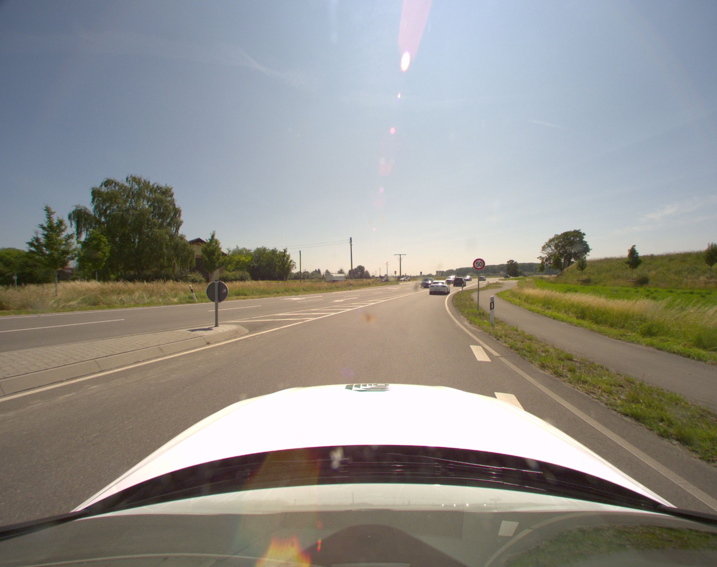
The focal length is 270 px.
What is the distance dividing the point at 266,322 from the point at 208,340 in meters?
2.85

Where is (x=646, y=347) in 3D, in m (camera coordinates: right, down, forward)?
(7.61, 1.73, 7.22)

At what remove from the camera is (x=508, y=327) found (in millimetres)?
9375

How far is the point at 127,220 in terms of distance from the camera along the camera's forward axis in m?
35.1

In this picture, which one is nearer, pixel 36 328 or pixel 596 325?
pixel 36 328

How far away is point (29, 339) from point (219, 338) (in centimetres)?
440

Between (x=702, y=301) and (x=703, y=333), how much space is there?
23955mm

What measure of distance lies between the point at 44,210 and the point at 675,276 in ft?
229

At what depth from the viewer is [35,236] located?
1572 centimetres

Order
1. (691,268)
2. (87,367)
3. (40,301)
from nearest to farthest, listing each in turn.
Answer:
1. (87,367)
2. (40,301)
3. (691,268)

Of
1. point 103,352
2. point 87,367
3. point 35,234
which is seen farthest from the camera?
point 35,234

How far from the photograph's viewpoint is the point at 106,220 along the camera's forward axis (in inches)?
1341

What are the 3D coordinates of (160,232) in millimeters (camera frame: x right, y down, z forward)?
(-27046, -6486, 35823)

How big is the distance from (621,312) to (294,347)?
12.7m

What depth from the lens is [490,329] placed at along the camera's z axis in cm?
836

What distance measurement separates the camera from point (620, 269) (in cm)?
5103

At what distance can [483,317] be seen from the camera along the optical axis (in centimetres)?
1197

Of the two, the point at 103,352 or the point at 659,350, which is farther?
the point at 659,350

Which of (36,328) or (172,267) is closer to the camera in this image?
(36,328)

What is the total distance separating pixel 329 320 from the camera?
32.9ft

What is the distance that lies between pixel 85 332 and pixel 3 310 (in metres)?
10.1

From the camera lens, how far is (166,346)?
5616 millimetres

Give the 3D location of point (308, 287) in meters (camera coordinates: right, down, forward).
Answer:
(-6.44, 0.67, 31.49)
